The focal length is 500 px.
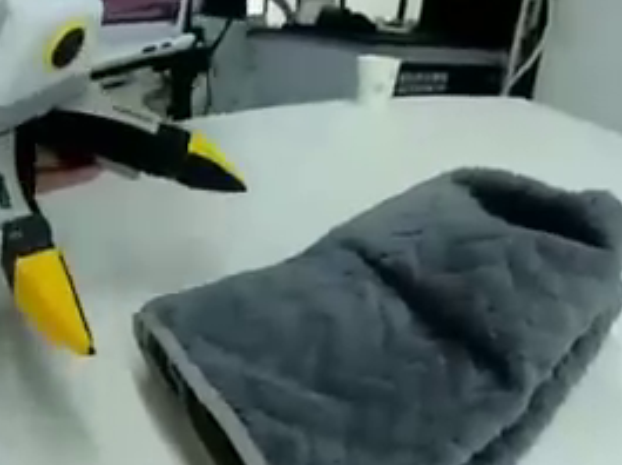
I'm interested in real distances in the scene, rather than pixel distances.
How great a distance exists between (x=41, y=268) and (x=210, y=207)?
249 millimetres

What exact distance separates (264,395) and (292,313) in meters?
0.053

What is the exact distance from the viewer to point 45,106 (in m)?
0.242

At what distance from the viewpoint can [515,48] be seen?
8.204 feet

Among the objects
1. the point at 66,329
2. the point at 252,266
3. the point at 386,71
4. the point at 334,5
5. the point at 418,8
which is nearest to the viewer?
the point at 66,329

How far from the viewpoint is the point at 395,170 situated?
529 millimetres

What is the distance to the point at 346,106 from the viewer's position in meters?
0.804

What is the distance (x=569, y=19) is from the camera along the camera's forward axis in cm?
232.8

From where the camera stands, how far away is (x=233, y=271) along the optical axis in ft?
1.108

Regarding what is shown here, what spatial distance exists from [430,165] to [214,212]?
254 mm

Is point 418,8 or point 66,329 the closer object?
point 66,329

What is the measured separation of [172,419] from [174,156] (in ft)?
0.511

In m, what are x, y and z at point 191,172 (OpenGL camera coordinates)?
(-0.076, 0.039, -0.307)

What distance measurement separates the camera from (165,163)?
30.0 cm

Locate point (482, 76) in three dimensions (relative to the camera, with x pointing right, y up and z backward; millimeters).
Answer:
(878, 887, -2534)

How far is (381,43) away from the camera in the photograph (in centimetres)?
225.0

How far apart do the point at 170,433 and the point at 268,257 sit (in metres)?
0.164

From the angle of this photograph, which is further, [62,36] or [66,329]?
[62,36]

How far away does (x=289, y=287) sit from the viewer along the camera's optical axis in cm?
24.0

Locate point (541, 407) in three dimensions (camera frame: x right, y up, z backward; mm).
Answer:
(104, -79, -200)

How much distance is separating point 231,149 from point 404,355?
43.4 cm

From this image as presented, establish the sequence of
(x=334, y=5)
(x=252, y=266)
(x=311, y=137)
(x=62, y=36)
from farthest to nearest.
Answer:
(x=334, y=5), (x=311, y=137), (x=252, y=266), (x=62, y=36)

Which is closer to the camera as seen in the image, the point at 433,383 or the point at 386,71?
the point at 433,383
